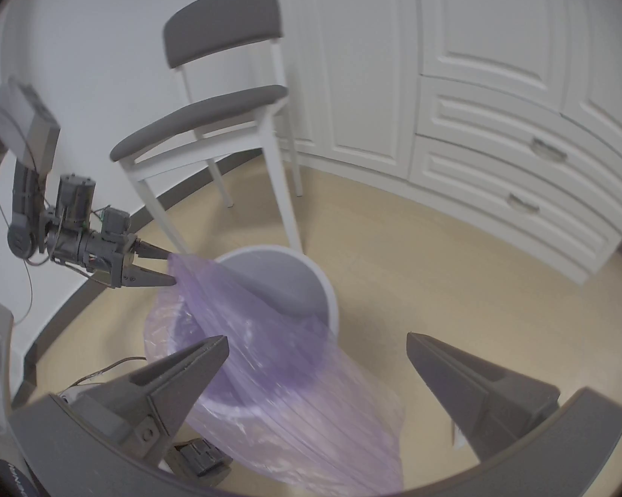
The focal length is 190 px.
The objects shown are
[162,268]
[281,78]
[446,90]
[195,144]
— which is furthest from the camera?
[162,268]

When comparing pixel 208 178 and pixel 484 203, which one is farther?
pixel 208 178

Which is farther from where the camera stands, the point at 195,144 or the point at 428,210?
the point at 428,210

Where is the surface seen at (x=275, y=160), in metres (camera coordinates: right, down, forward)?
(-0.065, -0.161, 0.336)

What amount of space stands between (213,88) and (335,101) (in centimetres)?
70.9

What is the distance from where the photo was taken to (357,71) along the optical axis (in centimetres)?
49.1

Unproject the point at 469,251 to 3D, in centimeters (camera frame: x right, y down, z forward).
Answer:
(50.3, 1.3, 51.4)

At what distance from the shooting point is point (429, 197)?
2.128ft

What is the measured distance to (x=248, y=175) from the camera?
103.8 cm

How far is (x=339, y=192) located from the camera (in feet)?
2.637

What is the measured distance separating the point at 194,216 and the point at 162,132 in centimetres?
65.8

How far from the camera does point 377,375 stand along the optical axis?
35.2 centimetres

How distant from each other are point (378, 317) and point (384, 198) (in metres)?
0.494

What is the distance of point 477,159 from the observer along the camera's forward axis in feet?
1.420

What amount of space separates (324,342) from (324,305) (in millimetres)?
50

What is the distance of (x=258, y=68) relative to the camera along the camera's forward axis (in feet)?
2.323

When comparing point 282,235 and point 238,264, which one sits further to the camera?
point 282,235

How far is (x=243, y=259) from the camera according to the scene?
0.303 m

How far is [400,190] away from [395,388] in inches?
26.76

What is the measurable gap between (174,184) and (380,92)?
1086mm

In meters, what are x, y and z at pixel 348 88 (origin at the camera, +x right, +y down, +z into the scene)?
(0.132, -0.565, 0.558)

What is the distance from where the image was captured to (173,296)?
24.7 centimetres

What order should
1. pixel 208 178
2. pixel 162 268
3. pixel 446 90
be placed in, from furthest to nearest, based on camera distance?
pixel 208 178
pixel 162 268
pixel 446 90
